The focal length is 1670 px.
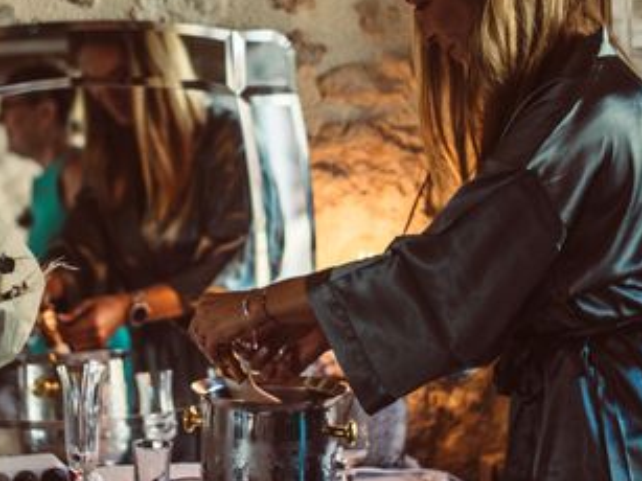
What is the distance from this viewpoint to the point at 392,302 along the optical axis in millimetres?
2236

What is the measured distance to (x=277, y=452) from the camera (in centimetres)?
233

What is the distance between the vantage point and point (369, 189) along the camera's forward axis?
3.17 metres

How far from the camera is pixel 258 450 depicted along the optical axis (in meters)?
2.33

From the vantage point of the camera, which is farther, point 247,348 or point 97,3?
point 97,3

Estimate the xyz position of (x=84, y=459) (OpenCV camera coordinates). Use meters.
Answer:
(-0.34, 0.31, 2.38)

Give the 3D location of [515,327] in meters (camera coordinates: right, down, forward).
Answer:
(0.26, 0.12, 2.29)

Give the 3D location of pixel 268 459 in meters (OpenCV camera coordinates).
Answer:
(-0.07, 0.30, 2.33)

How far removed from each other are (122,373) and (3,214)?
349 millimetres

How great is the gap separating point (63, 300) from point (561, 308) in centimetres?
103

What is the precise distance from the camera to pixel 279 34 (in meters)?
3.05

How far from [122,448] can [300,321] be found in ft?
2.35

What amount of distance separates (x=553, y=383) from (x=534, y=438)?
8 centimetres

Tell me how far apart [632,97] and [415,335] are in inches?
16.8

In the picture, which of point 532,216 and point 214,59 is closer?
point 532,216

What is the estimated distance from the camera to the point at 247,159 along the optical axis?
300 centimetres

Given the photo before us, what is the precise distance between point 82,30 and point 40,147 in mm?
220

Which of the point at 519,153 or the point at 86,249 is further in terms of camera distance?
the point at 86,249

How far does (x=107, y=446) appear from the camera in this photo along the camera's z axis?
2.90 m

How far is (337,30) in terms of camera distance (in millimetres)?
3120

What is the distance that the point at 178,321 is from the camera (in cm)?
299
